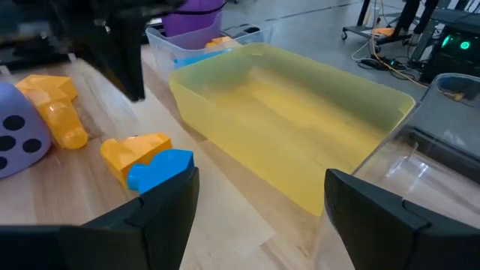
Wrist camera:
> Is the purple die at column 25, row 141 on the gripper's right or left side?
left
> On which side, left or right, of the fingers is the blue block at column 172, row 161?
left
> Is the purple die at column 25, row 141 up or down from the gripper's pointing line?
down
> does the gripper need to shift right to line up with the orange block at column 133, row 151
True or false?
False
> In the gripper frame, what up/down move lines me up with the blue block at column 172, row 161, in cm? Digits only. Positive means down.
5.5
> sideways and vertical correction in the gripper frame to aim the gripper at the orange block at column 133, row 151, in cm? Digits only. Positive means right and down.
-12.3, 4.9
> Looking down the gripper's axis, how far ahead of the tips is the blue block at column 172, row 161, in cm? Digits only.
12.6
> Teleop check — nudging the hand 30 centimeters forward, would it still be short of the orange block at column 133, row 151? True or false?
False
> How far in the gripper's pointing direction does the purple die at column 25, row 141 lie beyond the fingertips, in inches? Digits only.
5.7
